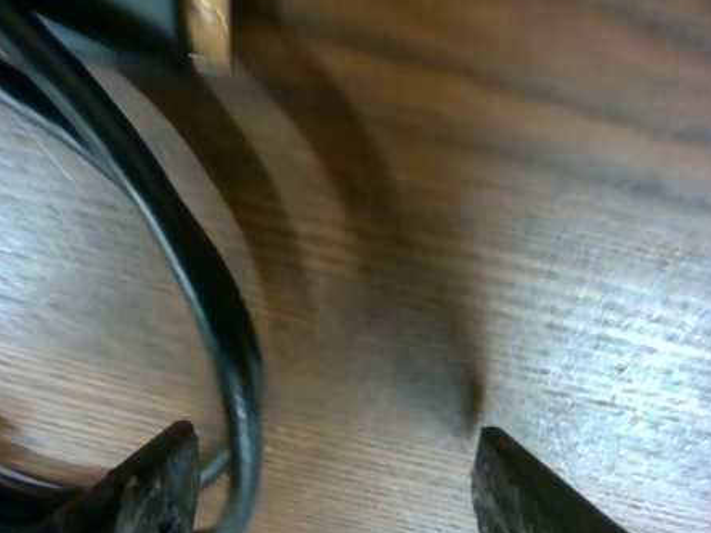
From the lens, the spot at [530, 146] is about 8 centimetres away.
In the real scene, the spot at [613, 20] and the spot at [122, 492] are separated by 9 centimetres, point to point.
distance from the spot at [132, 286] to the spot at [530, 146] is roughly 8 centimetres
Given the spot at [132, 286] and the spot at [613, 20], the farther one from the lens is the spot at [132, 286].
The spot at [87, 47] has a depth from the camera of 8 centimetres.
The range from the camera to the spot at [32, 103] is 8 centimetres.
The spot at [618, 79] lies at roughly 7 centimetres from the camera.
